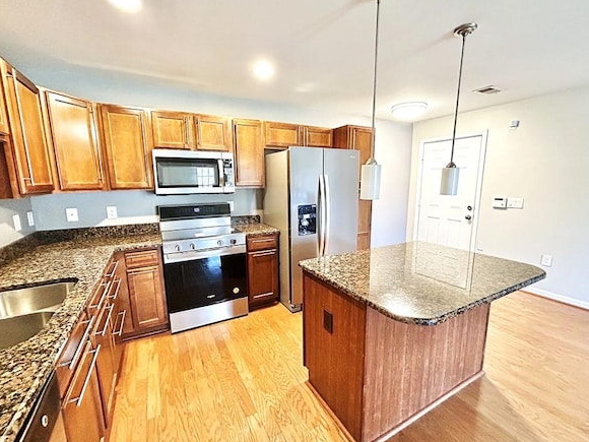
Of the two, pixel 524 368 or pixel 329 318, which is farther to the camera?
pixel 524 368

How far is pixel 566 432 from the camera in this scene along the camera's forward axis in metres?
1.52

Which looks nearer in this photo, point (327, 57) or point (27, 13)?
point (27, 13)

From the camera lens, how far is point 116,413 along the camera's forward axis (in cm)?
168

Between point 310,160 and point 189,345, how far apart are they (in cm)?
210

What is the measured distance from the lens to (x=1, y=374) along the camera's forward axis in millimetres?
807

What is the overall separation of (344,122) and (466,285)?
3.19 m

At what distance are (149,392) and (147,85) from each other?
8.97 feet

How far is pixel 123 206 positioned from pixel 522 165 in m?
4.61

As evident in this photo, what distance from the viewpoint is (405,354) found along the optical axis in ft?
4.91

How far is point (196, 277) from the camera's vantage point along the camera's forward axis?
2568 mm

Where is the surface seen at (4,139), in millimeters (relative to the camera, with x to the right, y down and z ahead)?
(-1618, -450, 1525)

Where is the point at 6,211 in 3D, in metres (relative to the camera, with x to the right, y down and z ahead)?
(-2.10, -0.06, 1.98)

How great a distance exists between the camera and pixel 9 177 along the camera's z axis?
157 cm

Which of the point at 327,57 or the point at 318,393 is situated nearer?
the point at 318,393

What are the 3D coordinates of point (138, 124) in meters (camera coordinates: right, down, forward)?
(-1.43, -0.88, 2.50)

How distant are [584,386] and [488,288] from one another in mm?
1444

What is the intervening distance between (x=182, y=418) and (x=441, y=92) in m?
3.76

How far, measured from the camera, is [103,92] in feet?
8.46

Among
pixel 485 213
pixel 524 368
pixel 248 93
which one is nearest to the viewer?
pixel 524 368

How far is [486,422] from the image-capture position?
1598 millimetres

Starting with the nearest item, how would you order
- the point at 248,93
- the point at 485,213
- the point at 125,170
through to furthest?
the point at 125,170, the point at 248,93, the point at 485,213

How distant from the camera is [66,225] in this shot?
8.40ft
